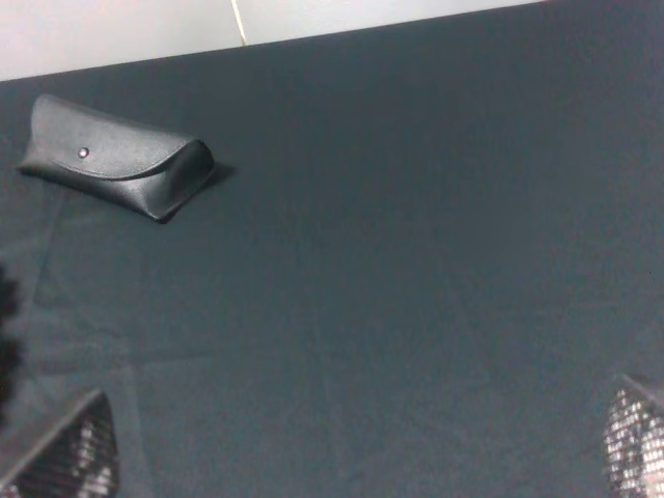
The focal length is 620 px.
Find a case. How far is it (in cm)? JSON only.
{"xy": [115, 158], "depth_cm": 48.4}
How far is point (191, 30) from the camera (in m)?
0.642
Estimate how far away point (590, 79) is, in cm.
54.3
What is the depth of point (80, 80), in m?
0.639
